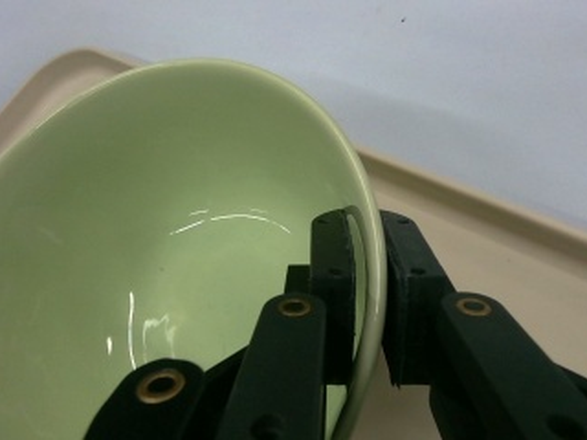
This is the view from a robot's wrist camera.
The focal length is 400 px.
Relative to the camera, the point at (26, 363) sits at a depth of 10.8 cm.
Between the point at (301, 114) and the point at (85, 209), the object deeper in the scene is the point at (85, 209).
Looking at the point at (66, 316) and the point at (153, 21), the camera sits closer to the point at (66, 316).
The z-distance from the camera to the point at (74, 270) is 12.2 cm.
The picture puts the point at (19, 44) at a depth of 28.5 cm.
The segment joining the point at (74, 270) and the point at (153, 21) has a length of 17.9 cm.
